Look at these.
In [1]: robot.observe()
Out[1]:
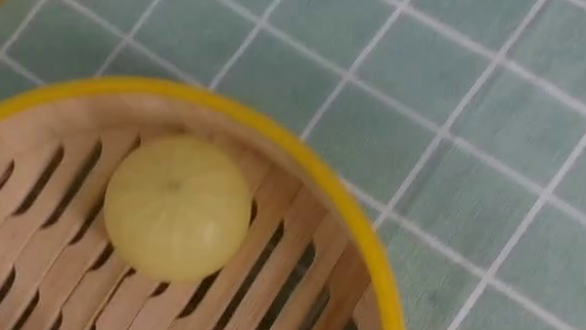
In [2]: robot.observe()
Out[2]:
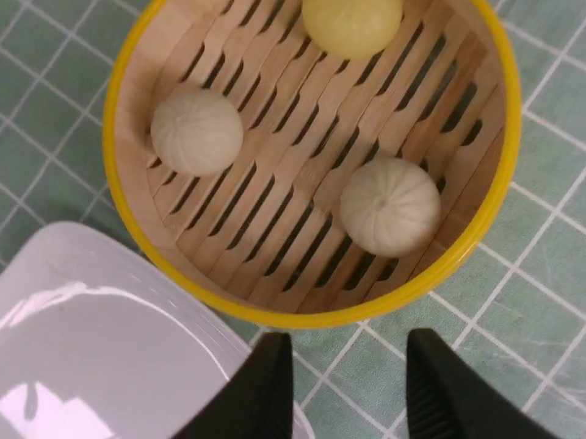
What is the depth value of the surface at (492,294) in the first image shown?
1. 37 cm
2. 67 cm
1
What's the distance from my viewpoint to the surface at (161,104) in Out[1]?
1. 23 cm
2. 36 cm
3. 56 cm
2
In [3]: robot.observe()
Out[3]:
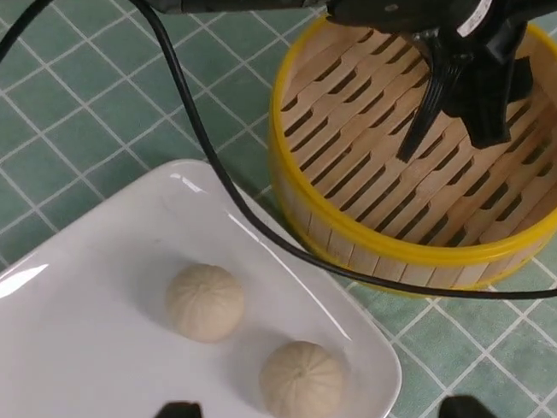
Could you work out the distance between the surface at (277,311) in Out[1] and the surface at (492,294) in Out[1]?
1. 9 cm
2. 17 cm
1
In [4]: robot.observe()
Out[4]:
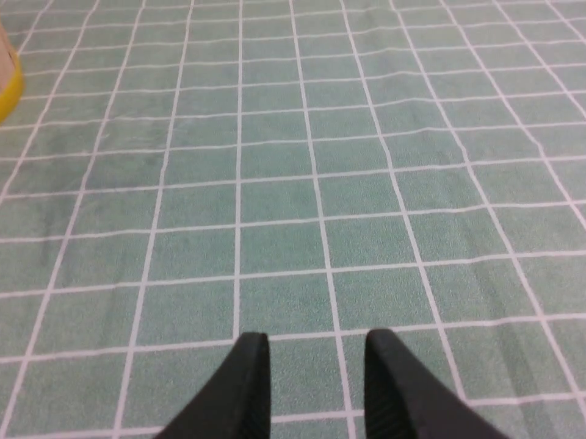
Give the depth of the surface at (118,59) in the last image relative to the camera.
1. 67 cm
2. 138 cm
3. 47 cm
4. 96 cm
3
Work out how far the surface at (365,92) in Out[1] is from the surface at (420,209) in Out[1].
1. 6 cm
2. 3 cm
1
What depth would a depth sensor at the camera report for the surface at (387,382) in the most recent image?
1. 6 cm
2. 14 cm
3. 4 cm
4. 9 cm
4
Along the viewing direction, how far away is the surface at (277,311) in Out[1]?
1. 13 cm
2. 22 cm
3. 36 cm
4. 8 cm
3
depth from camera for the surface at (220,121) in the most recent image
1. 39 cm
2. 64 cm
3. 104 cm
1
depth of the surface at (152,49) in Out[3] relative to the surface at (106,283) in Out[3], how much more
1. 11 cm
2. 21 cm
1
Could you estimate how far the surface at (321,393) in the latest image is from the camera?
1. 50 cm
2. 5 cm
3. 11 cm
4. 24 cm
4
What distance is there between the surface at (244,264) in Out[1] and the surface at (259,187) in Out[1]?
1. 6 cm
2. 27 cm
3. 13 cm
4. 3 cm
4
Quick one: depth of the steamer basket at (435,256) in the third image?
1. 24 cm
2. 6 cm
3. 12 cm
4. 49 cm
4
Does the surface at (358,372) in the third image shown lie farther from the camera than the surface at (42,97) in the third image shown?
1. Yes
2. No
2
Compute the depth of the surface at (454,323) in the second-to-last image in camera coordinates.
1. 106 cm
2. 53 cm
2
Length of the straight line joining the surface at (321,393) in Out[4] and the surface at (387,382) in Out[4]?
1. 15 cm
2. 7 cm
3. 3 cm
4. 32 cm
1
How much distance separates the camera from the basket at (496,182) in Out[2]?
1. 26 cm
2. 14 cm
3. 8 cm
1
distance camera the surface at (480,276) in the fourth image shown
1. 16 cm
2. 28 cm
2
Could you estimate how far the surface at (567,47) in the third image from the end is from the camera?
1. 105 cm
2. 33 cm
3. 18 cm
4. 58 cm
2
